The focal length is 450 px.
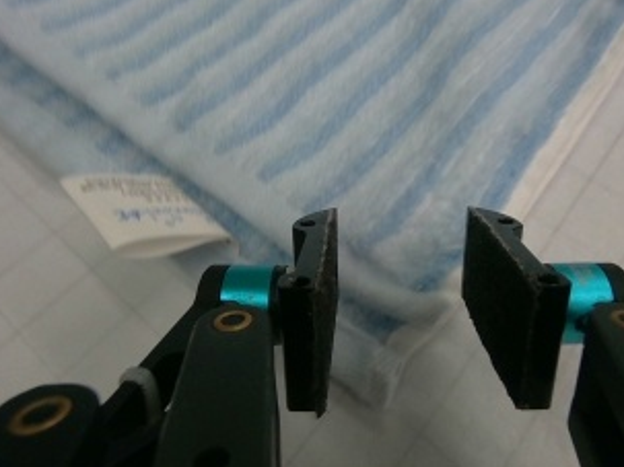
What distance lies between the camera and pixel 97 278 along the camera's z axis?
5.18 inches

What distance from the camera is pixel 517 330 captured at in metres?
0.070

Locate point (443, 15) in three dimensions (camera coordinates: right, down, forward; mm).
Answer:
(53, -89, 176)

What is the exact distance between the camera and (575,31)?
167mm

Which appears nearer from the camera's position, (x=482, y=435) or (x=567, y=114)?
(x=482, y=435)

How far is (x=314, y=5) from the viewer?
0.180 meters

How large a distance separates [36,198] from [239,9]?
4.02 inches

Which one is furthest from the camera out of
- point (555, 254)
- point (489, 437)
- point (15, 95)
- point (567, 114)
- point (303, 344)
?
point (15, 95)

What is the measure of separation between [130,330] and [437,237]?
0.287ft

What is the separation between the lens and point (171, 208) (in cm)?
13.0

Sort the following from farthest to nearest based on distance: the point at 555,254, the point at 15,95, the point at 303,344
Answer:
1. the point at 15,95
2. the point at 555,254
3. the point at 303,344

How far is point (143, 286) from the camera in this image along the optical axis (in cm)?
12.9

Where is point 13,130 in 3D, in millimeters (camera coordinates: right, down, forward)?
(-101, -35, 161)

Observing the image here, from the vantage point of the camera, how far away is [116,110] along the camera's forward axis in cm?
16.0

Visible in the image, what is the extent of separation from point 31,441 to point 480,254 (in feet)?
0.248

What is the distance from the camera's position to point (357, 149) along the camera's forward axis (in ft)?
0.474

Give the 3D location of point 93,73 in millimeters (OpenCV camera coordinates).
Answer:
(-78, -58, 169)

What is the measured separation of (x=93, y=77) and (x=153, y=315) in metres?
0.097

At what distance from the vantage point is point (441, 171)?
13.8cm

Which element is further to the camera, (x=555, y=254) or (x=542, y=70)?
(x=542, y=70)

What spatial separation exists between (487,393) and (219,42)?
0.496 ft

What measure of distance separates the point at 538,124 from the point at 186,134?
11.9cm

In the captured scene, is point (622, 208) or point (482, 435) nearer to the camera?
point (482, 435)
